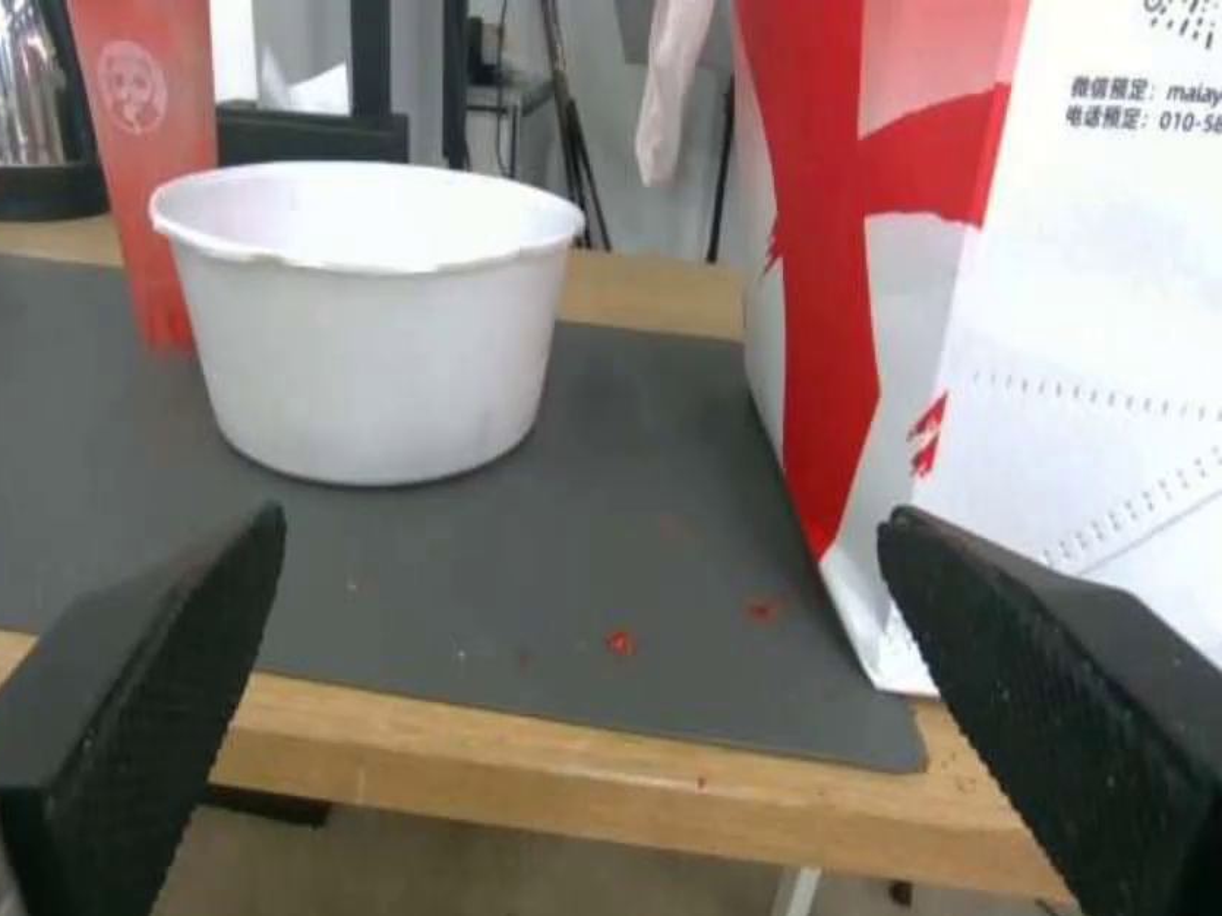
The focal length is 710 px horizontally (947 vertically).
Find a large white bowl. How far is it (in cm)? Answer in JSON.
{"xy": [366, 313], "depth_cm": 31.5}
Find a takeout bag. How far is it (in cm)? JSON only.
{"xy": [988, 291], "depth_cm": 22.9}
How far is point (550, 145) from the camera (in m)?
2.809
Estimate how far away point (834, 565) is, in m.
0.289
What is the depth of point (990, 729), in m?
0.096
